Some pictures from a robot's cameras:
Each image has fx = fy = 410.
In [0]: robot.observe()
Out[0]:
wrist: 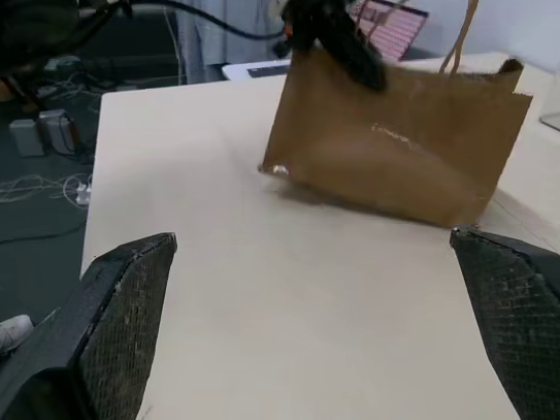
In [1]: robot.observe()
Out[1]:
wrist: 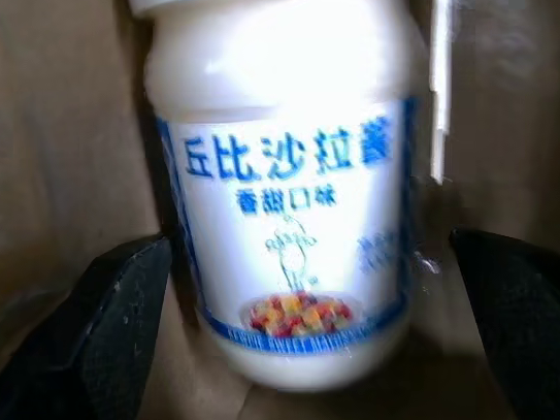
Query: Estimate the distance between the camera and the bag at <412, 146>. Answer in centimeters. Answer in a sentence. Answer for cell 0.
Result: It's roughly 35.5 centimeters from the lens.
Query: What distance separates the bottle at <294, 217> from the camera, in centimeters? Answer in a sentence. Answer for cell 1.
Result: Its depth is about 8.2 centimeters.
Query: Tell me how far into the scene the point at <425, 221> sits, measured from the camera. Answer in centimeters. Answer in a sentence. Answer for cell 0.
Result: The depth is 37.7 centimeters.
